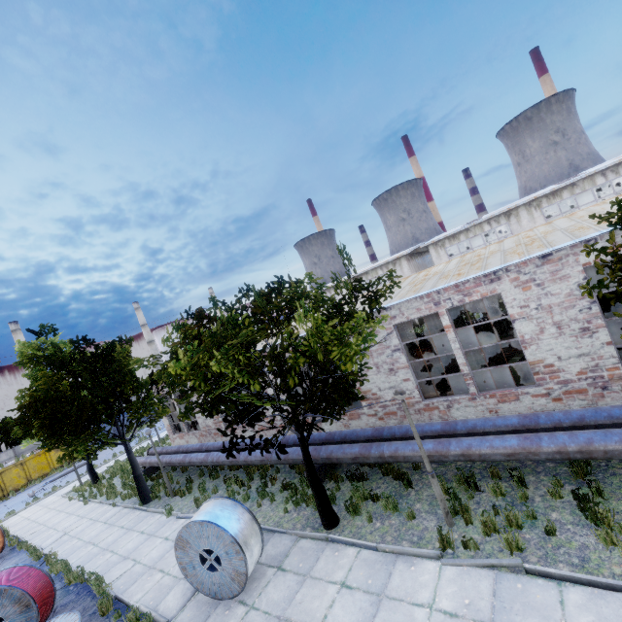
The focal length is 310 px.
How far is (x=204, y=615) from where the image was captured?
743 centimetres

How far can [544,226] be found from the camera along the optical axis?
41.3 ft

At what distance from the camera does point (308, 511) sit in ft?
32.2

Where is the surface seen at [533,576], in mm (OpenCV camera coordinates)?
(3964, 4744, 5551)

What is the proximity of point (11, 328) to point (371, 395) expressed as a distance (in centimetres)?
7783

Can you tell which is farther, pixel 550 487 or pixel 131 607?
pixel 131 607

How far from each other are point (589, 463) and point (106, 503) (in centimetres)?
2174

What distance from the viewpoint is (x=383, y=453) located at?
928 cm

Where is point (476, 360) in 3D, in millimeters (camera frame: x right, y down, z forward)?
(6152, 1822, 11547)

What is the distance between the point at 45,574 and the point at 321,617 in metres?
8.82

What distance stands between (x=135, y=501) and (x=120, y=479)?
6415mm

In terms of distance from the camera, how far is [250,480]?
13312 millimetres

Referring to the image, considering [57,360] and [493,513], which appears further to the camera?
[57,360]

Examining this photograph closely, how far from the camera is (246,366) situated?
750 cm

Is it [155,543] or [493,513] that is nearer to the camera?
[493,513]

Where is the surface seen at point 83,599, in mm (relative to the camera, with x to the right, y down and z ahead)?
(-7196, 9099, 9820)

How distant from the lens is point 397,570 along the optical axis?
6.69 meters

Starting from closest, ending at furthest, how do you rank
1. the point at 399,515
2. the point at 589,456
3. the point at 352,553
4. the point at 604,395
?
the point at 589,456, the point at 352,553, the point at 399,515, the point at 604,395

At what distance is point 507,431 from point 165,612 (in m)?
10.0

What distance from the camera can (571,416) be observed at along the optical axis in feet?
24.5

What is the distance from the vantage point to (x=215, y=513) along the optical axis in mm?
7824

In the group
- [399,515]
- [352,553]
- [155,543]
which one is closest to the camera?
[352,553]

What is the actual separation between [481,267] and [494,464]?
6078 mm
